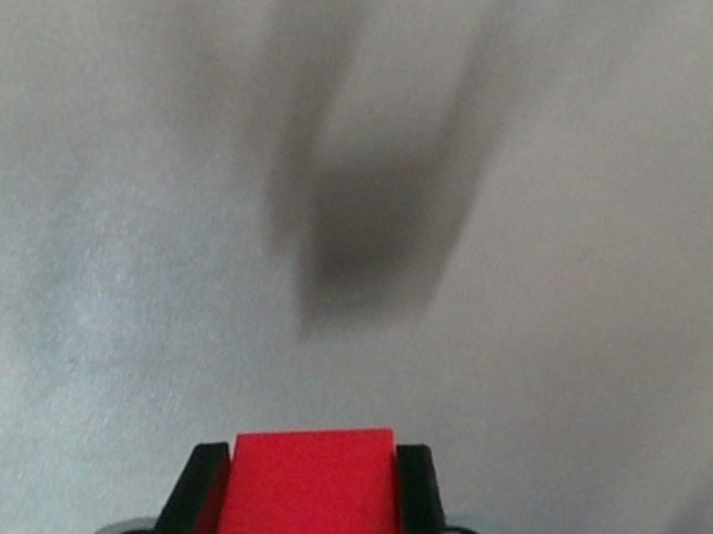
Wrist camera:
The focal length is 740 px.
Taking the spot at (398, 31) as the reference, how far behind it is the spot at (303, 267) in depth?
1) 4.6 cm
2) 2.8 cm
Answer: 2
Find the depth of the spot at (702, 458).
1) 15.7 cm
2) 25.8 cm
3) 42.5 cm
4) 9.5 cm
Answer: 2
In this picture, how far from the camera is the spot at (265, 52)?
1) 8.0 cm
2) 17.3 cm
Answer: 2
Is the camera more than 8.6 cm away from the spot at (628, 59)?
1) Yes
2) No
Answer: 1
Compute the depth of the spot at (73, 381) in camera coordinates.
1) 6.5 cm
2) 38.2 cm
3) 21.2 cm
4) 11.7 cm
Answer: 3
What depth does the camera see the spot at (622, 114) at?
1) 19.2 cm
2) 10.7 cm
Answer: 1
